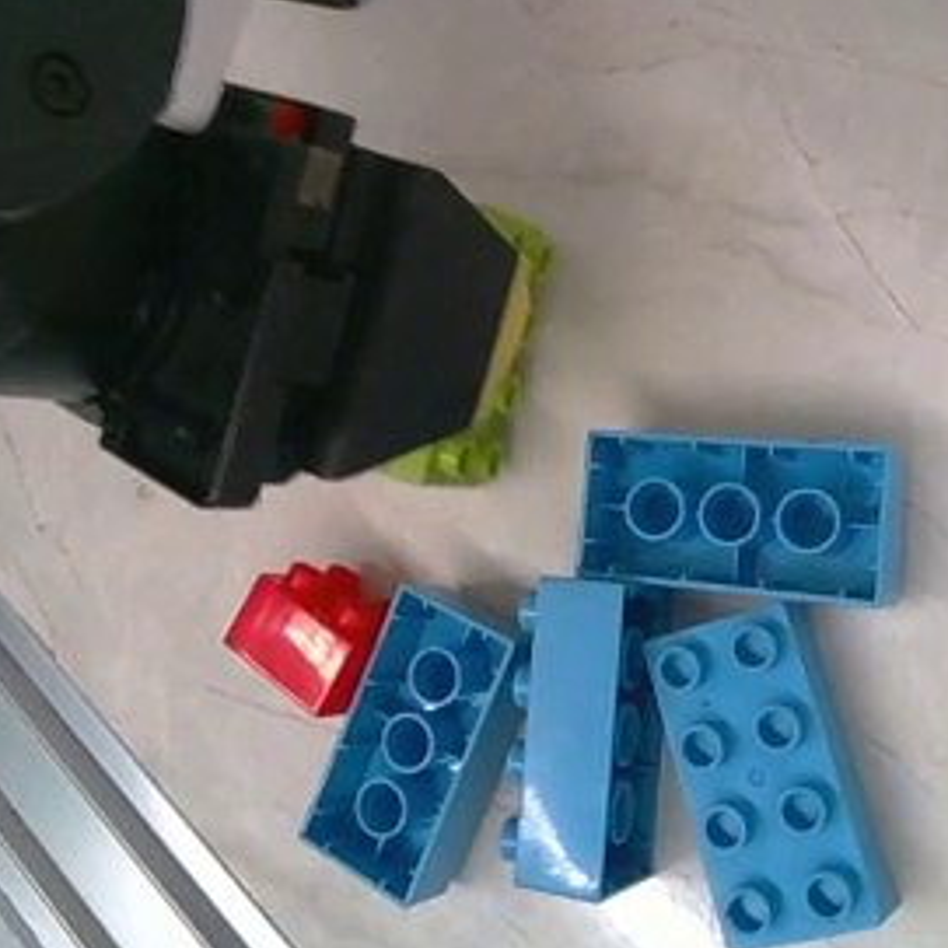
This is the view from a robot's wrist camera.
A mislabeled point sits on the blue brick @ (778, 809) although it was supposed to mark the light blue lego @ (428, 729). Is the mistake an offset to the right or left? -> Right
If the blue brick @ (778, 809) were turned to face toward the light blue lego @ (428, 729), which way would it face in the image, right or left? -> Left
